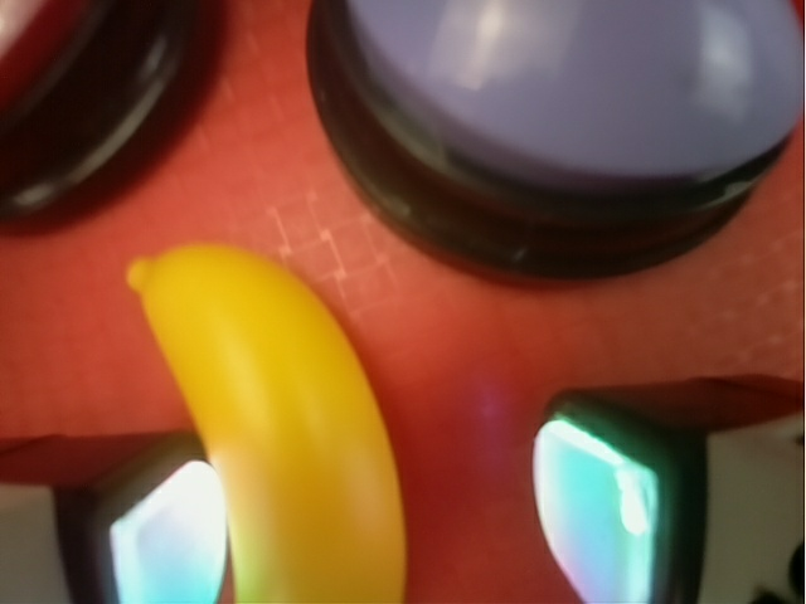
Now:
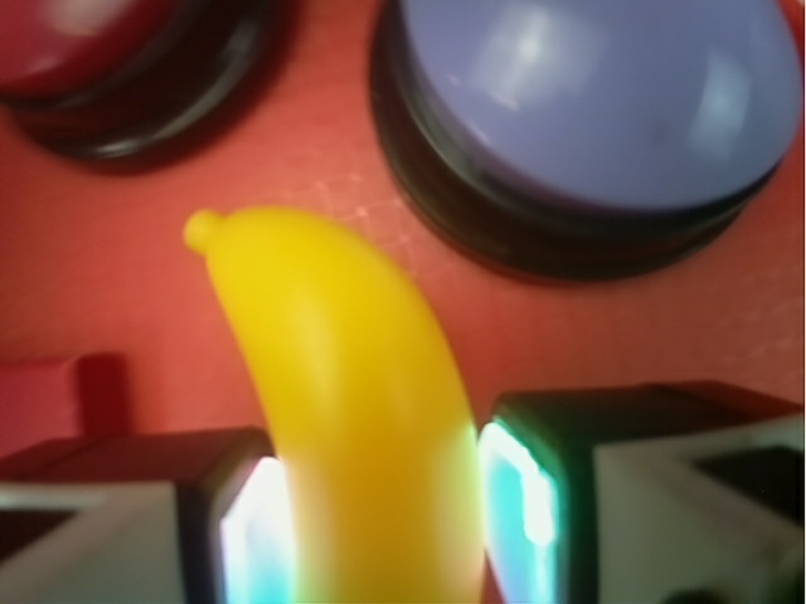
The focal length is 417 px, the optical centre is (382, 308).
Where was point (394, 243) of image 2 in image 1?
[369, 266]
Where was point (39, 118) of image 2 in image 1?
out of view
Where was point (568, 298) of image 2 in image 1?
[585, 302]
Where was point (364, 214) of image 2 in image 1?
[328, 237]
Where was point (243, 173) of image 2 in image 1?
[180, 209]
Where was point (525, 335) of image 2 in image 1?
[542, 353]
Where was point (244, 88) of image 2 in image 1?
[172, 113]
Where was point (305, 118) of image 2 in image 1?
[245, 137]
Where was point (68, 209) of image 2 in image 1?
out of view
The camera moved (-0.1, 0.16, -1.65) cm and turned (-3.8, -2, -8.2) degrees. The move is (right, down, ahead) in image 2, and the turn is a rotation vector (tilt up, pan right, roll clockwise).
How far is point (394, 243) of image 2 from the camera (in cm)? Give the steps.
Same point in image 1: (369, 266)
Lens distortion: small
Corrected for the turn = (369, 266) rotated by (3.8, 2, 8.2) degrees = (392, 238)
Disparity in y = 238 - 243 = -5 px, too small to triangulate
Estimated depth ~ 9.5 cm
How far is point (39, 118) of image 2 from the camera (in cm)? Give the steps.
Same point in image 1: out of view, so can't triangulate
Estimated depth ~ 8.2 cm
